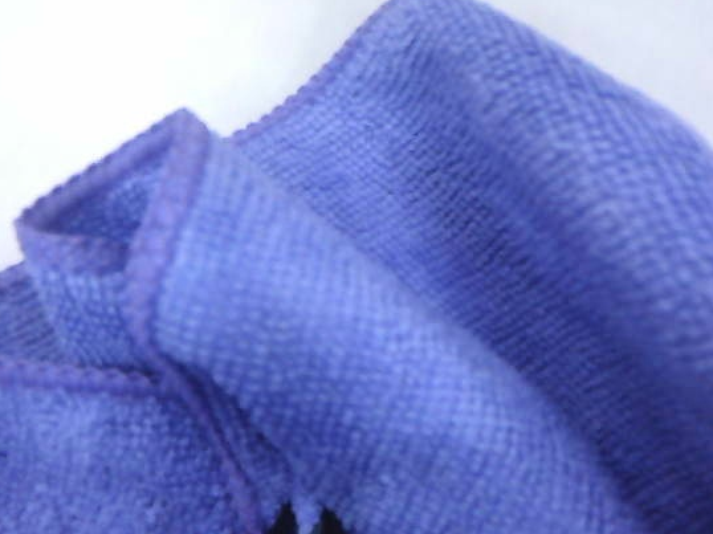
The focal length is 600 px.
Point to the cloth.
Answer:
(463, 294)

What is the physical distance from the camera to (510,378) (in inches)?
3.80

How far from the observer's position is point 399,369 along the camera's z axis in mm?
88

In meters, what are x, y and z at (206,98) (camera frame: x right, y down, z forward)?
(-0.034, -0.038, 0.139)

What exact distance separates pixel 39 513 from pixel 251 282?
0.064 metres

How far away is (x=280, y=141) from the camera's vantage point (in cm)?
12.3

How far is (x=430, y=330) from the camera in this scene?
9.1 cm

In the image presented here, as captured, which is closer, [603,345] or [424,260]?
[603,345]

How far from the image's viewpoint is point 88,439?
0.108 meters

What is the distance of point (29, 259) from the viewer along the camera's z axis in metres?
0.098

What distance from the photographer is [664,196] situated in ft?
0.284

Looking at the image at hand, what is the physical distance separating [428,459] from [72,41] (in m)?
0.125

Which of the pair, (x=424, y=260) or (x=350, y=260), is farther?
(x=424, y=260)

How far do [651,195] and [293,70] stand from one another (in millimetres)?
84

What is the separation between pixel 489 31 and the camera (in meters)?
0.104

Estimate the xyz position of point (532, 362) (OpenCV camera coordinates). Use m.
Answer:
(0.032, 0.017, 0.109)

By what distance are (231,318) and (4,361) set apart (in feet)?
0.165
